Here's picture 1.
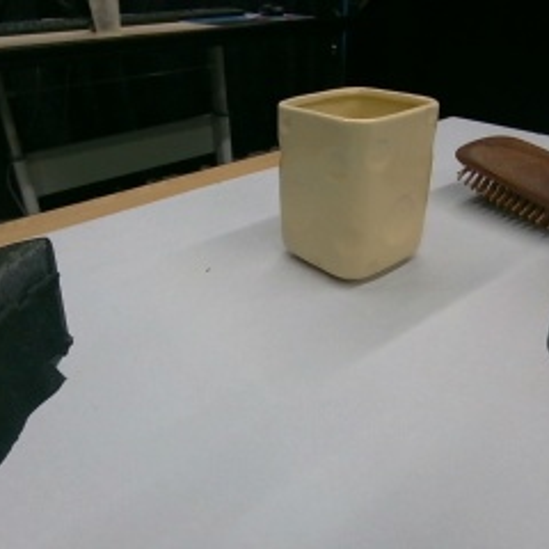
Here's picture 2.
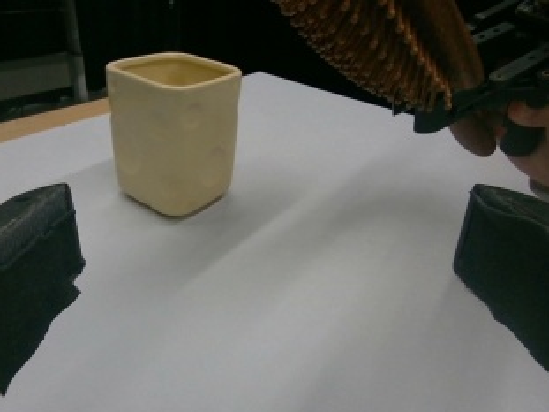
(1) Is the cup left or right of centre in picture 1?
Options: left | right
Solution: right
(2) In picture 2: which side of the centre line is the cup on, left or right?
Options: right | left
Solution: left
